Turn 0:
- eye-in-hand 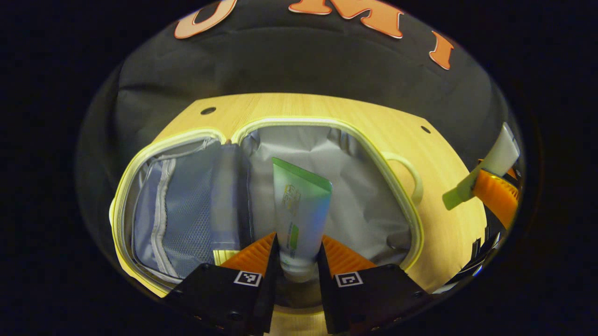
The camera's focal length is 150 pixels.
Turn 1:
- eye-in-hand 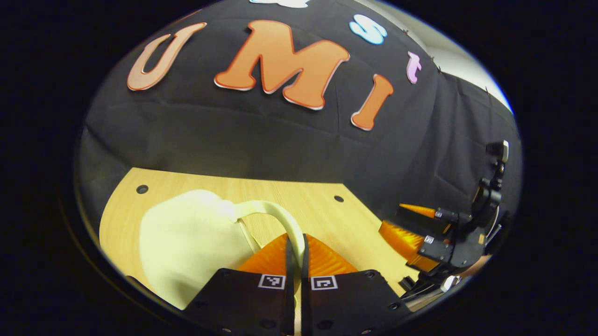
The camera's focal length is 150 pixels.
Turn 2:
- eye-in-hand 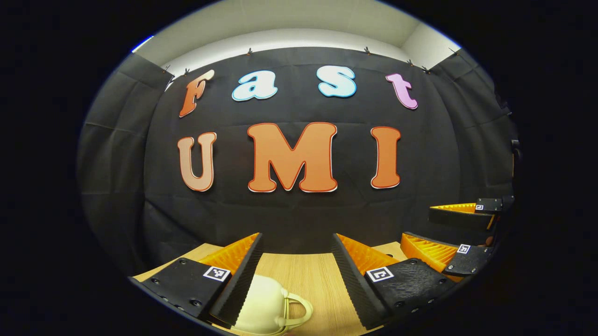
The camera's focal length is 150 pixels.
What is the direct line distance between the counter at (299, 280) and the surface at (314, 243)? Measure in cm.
The vector from the counter at (299, 280) to the surface at (314, 243) has a length of 19.9cm.
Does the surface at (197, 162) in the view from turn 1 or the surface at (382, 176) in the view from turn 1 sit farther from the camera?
Comparing the surface at (382, 176) in the view from turn 1 and the surface at (197, 162) in the view from turn 1, the more distant object is the surface at (382, 176) in the view from turn 1.
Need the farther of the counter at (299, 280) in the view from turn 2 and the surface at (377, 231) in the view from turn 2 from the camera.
Of the counter at (299, 280) in the view from turn 2 and the surface at (377, 231) in the view from turn 2, the more distant from the viewpoint is the surface at (377, 231) in the view from turn 2.
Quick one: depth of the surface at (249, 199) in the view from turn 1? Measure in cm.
The estimated depth of the surface at (249, 199) in the view from turn 1 from the camera is 51.9cm.
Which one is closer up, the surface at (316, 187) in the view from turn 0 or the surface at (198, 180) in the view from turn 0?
Of the two, the surface at (316, 187) in the view from turn 0 and the surface at (198, 180) in the view from turn 0, the one nearest the camera is the surface at (316, 187) in the view from turn 0.
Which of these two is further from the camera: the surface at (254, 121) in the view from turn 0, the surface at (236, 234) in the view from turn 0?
Depth comparison of the surface at (254, 121) in the view from turn 0 and the surface at (236, 234) in the view from turn 0: the farther is the surface at (254, 121) in the view from turn 0.
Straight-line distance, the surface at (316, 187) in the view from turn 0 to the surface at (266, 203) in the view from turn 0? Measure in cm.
The real-world distance between the surface at (316, 187) in the view from turn 0 and the surface at (266, 203) in the view from turn 0 is approximately 14.5cm.
